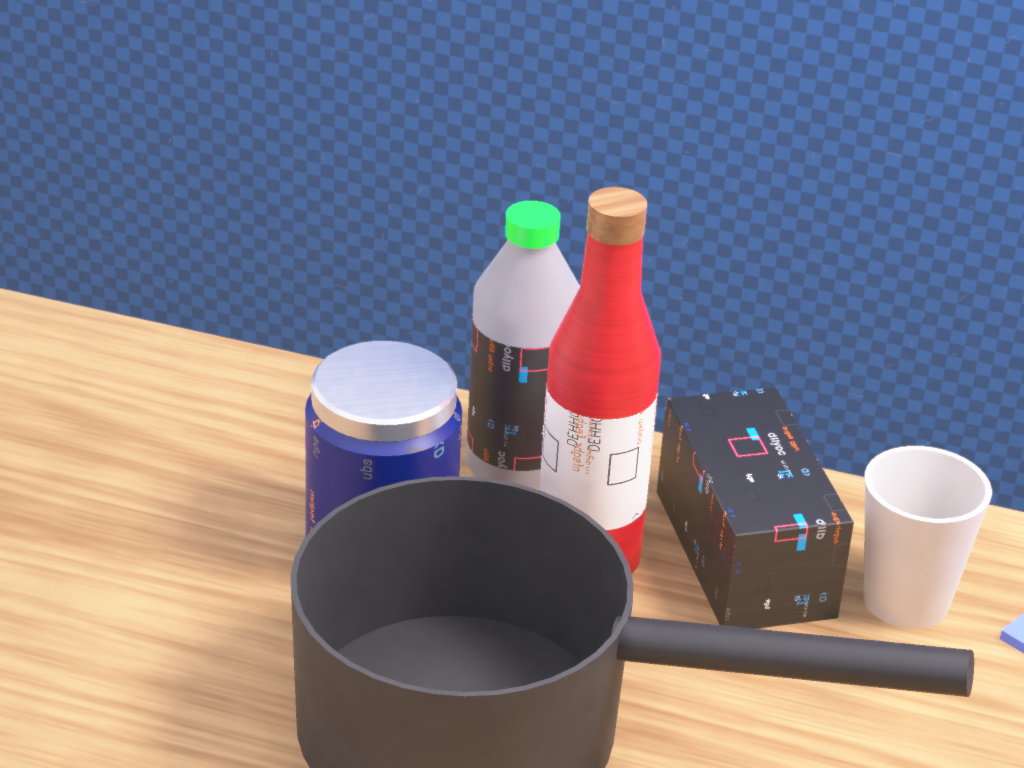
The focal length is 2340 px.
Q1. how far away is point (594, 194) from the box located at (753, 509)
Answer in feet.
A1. 0.6 ft

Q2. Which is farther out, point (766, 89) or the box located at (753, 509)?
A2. point (766, 89)

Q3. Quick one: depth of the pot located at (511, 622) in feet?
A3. 4.2 ft

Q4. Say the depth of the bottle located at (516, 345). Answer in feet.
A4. 4.3 ft

